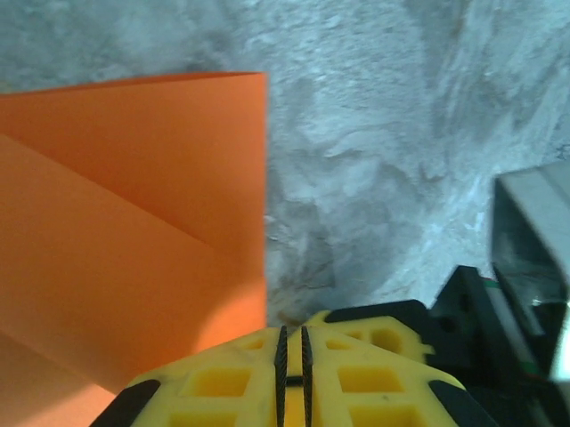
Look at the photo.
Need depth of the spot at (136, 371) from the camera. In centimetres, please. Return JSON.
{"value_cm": 8.2}

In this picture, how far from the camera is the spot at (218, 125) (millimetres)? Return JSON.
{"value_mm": 79}

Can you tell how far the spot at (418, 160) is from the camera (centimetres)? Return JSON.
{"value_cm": 17.2}

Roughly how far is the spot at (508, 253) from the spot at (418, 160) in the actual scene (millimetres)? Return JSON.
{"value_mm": 85}

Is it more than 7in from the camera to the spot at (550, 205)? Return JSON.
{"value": false}

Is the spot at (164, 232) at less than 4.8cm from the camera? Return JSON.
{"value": false}

